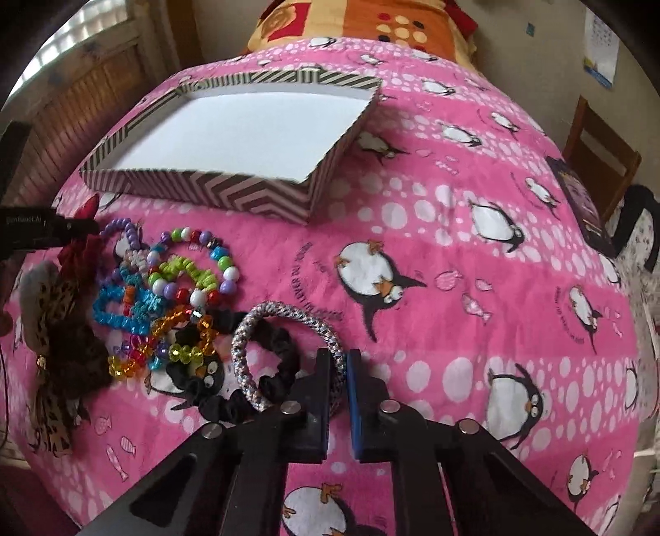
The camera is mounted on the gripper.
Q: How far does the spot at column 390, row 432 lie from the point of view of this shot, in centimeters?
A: Approximately 7.0 centimeters.
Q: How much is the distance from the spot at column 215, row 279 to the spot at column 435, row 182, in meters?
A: I'd say 0.179 meters.
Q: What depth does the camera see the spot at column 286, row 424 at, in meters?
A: The camera is 0.071 meters from the spot at column 286, row 424.
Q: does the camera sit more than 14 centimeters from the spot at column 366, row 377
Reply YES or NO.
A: NO.
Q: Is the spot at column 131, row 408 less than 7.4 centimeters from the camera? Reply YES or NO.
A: NO.
